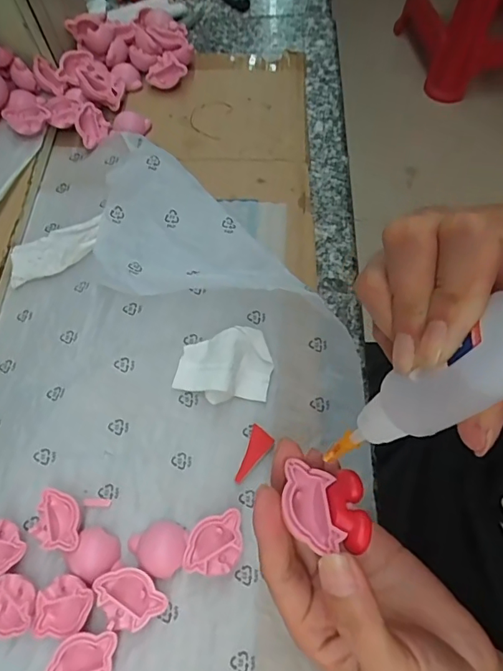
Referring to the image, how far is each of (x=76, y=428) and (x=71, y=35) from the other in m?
0.36

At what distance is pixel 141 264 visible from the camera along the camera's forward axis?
1.037 feet

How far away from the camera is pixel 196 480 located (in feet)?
0.95

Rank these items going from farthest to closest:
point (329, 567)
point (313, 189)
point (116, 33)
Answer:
point (116, 33), point (313, 189), point (329, 567)

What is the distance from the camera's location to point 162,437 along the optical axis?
0.991 feet

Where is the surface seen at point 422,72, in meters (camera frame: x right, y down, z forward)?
(0.528, -0.810, 1.482)

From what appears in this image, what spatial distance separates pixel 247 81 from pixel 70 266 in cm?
23.3

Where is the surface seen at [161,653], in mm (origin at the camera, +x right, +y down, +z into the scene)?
(-46, 163, 259)

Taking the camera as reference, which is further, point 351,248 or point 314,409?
point 351,248

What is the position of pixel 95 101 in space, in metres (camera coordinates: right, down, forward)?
(-0.134, -0.202, 0.412)

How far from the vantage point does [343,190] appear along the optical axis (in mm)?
385

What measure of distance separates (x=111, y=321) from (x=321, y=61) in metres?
0.32

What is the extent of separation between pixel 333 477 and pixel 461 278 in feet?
0.34

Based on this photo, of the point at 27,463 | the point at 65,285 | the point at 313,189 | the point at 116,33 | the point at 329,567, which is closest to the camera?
the point at 329,567

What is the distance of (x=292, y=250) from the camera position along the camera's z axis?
363mm

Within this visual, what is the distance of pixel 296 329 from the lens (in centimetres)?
32.3

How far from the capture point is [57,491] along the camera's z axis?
28.5 centimetres

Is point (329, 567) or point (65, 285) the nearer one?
point (329, 567)

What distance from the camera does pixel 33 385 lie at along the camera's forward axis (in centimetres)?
31.2

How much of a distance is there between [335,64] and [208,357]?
0.31m

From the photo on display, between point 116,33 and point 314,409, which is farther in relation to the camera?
point 116,33

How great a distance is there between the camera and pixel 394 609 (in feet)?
0.73

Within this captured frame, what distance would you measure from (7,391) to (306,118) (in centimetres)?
32.0
